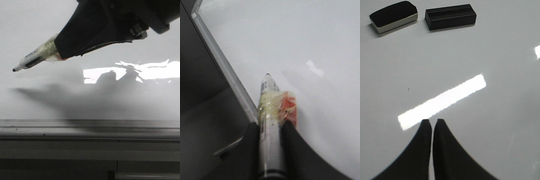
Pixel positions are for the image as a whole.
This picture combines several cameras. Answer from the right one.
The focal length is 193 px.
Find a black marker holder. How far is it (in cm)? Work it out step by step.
Pixel: (450, 16)
Edges: (425, 20), (475, 14)
Size in pixels = sqrt((475 - 425)^2 + (20 - 14)^2) = 50 px
Physical size: about 12.7 cm
Depth = focal length * physical size / size in pixels = 193 * 12.7 / 50 = 49.0 cm
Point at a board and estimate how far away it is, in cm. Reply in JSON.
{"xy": [483, 38], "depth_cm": 47.8}
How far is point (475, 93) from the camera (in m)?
0.39
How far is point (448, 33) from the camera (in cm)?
48.5
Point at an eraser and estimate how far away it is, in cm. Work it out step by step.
Pixel: (393, 16)
Edges: (372, 24), (416, 7)
Size in pixels = sqrt((416 - 372)^2 + (24 - 7)^2) = 47 px
Physical size: about 11.7 cm
Depth = focal length * physical size / size in pixels = 193 * 11.7 / 47 = 48.0 cm
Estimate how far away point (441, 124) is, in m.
0.10
